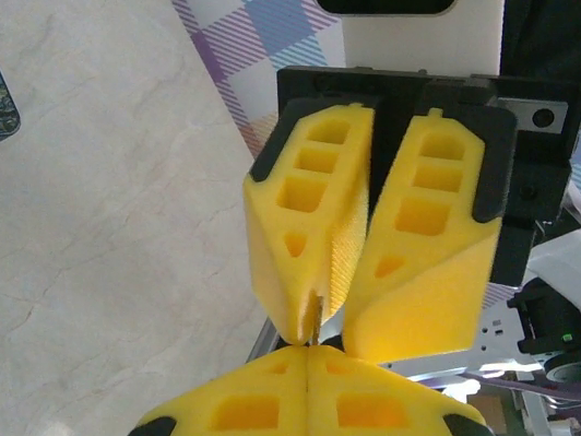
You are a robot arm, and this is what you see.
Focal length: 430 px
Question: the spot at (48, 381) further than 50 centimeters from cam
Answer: No.

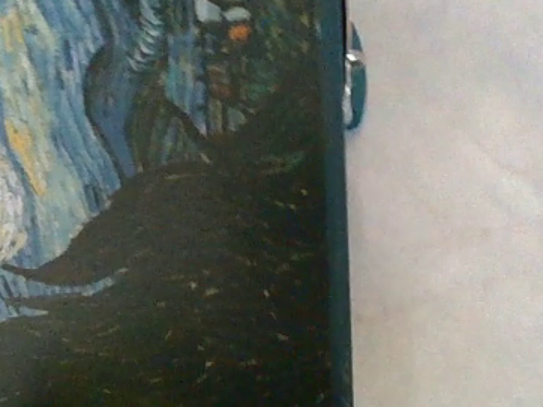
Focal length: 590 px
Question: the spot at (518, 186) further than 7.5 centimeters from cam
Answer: Yes.

